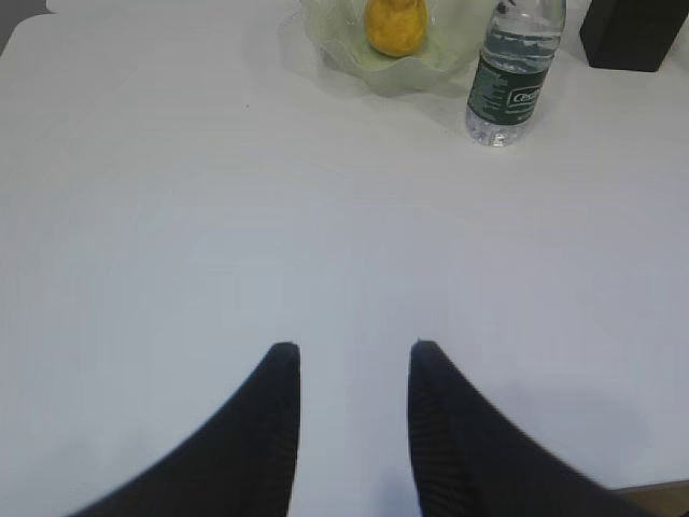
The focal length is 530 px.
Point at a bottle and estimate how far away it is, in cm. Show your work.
Position in the image: (524, 29)
Endpoints: (479, 59), (544, 78)
Span in pixels = √((544 − 479)² + (78 − 59)²) = 68 px
True span ≈ 5.5 cm
Distance = focal length × true span / span in pixels = 530 × 5.5 / 68 = 42.9 cm
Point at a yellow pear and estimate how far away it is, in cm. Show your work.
Position in the image: (395, 22)
Endpoints: (366, 28), (425, 28)
Span in pixels = 425 − 366 = 59 px
True span ≈ 6.2 cm
Distance = focal length × true span / span in pixels = 530 × 6.2 / 59 = 55.7 cm
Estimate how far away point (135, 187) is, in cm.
45.5
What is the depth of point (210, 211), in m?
0.439
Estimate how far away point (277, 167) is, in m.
0.475
